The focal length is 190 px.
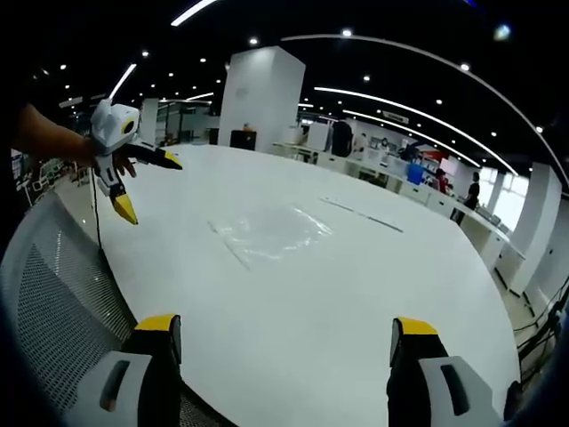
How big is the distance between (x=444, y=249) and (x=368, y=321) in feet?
1.295

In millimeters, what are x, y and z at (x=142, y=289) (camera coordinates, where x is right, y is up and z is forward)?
(-190, -86, 187)

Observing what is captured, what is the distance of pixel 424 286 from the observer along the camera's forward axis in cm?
26.3

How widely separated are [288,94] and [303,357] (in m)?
2.914

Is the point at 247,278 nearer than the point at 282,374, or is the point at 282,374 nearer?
the point at 282,374

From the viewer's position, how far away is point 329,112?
3.858 m

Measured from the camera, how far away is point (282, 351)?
0.533 ft

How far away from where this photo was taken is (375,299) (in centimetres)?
23.7

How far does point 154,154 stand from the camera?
24.5 centimetres

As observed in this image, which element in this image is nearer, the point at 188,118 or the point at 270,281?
the point at 270,281

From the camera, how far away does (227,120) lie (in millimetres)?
2098

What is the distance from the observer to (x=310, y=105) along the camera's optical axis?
3.810 m

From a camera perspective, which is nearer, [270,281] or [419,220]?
[270,281]

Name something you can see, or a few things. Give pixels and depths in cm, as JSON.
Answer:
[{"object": "table", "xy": [373, 294], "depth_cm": 24.6}, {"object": "bag", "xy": [267, 236], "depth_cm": 33.9}]

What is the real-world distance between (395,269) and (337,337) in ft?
0.630

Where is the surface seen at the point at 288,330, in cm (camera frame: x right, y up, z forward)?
(0.4, -11.8, 18.7)

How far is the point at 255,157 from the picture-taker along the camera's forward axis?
3.109ft

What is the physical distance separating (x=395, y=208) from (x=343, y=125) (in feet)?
5.730
